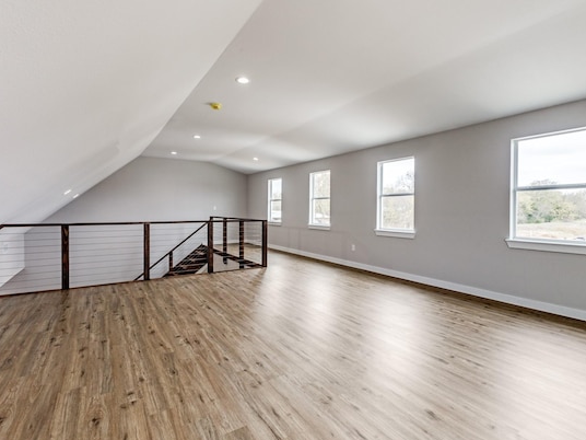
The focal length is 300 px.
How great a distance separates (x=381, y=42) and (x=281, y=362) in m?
2.68

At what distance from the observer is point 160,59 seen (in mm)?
2025

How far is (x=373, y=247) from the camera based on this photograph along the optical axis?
5.54m

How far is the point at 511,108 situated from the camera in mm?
3550

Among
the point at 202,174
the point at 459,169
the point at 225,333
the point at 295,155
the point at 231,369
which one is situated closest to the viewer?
the point at 231,369

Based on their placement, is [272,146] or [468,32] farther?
[272,146]

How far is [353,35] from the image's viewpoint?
241 centimetres

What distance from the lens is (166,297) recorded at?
12.4ft

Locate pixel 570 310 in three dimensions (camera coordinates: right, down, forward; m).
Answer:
(2.94, 0.96, 3.36)

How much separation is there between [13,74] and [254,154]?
6244 mm

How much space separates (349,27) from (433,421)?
2.68 m

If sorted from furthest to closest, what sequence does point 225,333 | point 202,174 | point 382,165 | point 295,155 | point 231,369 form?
1. point 202,174
2. point 295,155
3. point 382,165
4. point 225,333
5. point 231,369

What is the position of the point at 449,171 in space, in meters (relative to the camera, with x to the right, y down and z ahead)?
(2.23, -0.70, 4.39)

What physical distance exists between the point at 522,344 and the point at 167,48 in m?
3.67

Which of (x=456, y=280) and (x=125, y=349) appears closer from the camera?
(x=125, y=349)

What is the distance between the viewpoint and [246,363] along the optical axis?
224cm

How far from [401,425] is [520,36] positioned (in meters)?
2.90

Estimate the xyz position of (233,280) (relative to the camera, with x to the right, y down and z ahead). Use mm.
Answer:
(-949, 951, 4678)

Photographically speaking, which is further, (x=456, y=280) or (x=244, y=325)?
(x=456, y=280)

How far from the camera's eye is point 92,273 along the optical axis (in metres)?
7.55

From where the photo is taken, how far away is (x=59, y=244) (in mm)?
6885

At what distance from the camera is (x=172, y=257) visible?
800 centimetres

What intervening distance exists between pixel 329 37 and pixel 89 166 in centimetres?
361
